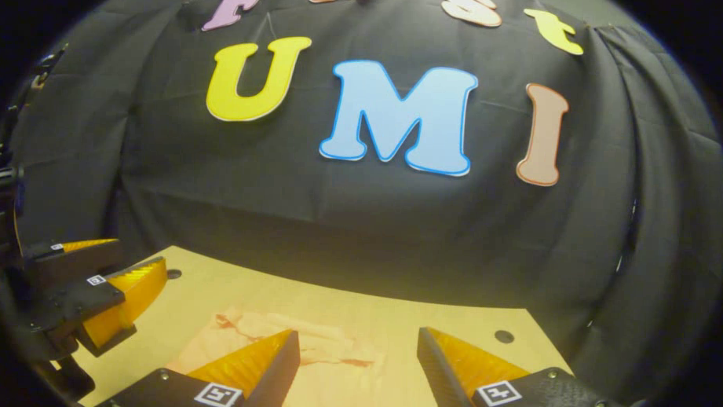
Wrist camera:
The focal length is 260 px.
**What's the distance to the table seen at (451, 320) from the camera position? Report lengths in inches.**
19.3

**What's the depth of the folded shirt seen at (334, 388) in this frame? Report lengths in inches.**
10.4

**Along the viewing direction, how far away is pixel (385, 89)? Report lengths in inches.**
21.6

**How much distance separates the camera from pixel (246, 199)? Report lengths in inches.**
24.3

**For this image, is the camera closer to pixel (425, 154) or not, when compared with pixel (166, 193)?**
Yes

